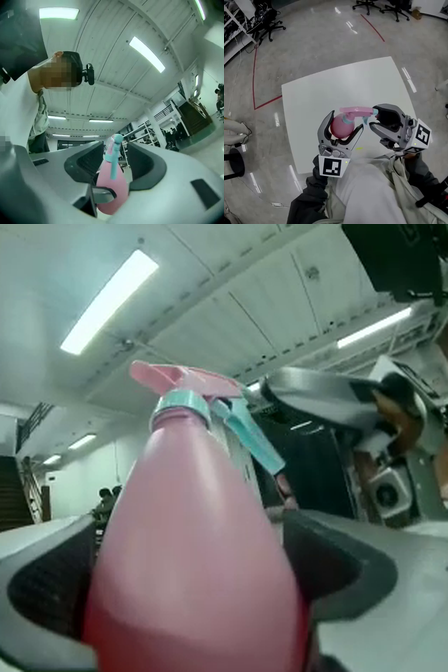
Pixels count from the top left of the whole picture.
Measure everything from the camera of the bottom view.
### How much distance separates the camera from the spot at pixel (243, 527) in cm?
9.2 centimetres

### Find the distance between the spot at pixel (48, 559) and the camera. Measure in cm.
6.1 centimetres

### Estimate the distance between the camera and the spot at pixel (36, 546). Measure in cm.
6.0 centimetres

